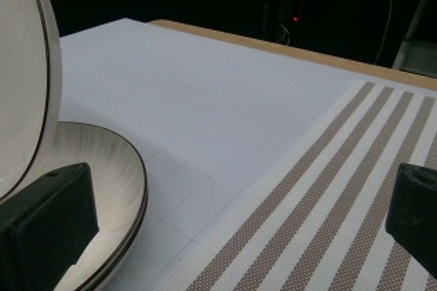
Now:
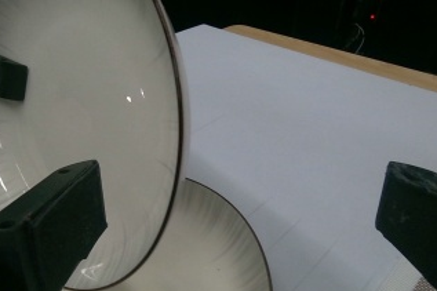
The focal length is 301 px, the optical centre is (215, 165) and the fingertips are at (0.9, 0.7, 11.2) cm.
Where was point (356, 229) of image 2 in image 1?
[237, 160]
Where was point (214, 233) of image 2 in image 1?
[112, 164]
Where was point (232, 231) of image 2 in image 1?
[124, 158]
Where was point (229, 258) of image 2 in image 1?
[122, 180]
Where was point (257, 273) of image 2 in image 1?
[137, 184]
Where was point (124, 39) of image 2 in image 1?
out of view
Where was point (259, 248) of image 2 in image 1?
[142, 167]
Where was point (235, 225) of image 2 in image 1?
[125, 153]
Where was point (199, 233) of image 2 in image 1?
[101, 166]
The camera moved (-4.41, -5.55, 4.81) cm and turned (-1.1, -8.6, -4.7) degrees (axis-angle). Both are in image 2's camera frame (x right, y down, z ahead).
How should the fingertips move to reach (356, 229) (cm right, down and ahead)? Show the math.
In image 1: (237, 160)
Lens distortion: small
Without the rotation = (237, 160) rotated by (1.1, 8.6, 4.7) degrees = (284, 158)
Parallax in x = 284 - 356 = -72 px
Pixels from centre = 284 - 215 = 69 px
Depth = (focal length × move right - pixels from centre × move ahead) / parallax = (301 × (-4.41) - 69 × 4.81) / (-72) = (-1327.41 - 331.89) / (-72) = -1659.3 / (-72) = 23.0 cm
Right of the camera = (x - centre x) × depth / focal length = (356 - 215) × 23.0 / 301 = 10.8 cm
Down from the camera = (y - centre y) × depth / focal length = (229 - 165) × 23.0 / 301 = 4.9 cm
Offset = (right, down, depth) - fingertips = (10.8, 4.9, 23.0) - (0.9, 0.7, 11.2) = (9.9, 4.2, 11.8) cm
Would the fingertips close on that exact spot? no
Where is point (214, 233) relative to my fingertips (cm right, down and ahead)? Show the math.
In image 1: (112, 164)
Lens distortion: small
Without the rotation = (112, 164) rotated by (1.1, 8.6, 4.7) degrees = (161, 152)
Parallax in y = 152 - 233 = -81 px
Pixels from centre = 152 - 165 = -13 px
Depth = (focal length × move down - pixels from centre × move ahead) / parallax = (301 × (-5.55) - (-13) × 4.81) / (-81) = (-1670.55 - (-62.53)) / (-81) = -1608.02 / (-81) = 19.9 cm
Right of the camera = (x - centre x) × depth / focal length = (214 - 215) × 19.9 / 301 = -0.1 cm
Down from the camera = (y - centre y) × depth / focal length = (233 - 165) × 19.9 / 301 = 4.5 cm
Offset = (right, down, depth) - fingertips = (-0.1, 4.5, 19.9) - (0.9, 0.7, 11.2) = (-1.0, 3.8, 8.7) cm
Would the fingertips close on that exact spot? no
